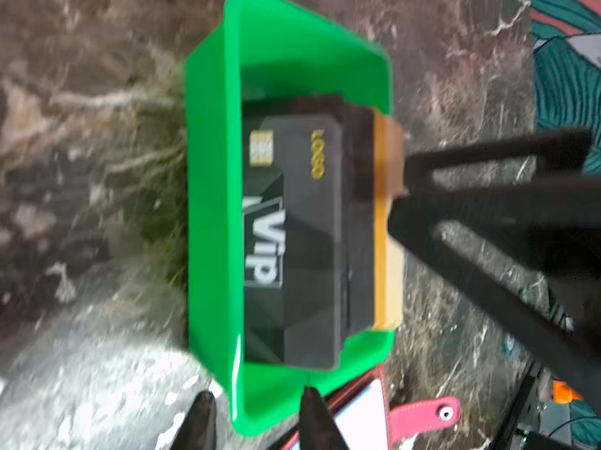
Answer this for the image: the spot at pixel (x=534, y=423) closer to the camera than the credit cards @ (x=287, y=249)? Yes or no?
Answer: no
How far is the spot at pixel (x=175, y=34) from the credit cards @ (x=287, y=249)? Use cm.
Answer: 8.7 cm
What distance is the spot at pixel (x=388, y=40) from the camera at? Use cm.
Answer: 24.9 cm
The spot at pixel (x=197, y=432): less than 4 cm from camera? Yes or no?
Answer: no
